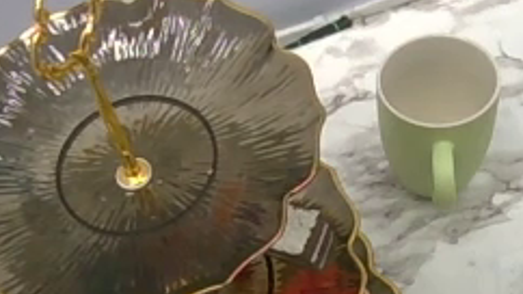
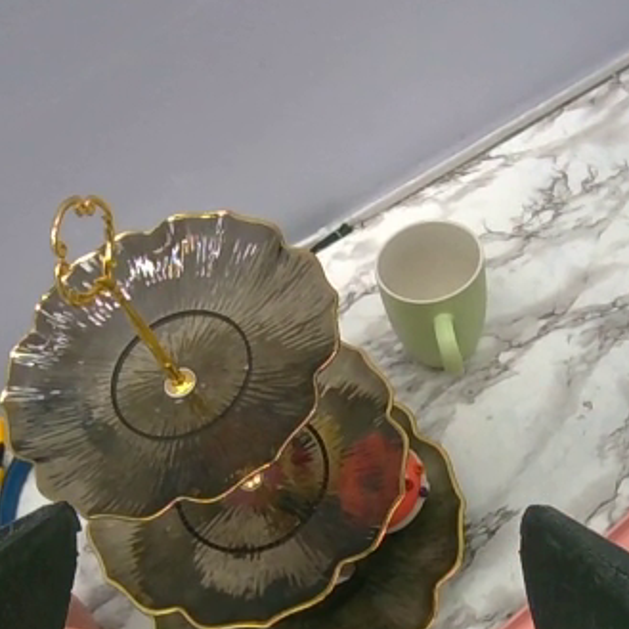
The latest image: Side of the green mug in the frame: right.
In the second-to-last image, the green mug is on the right.
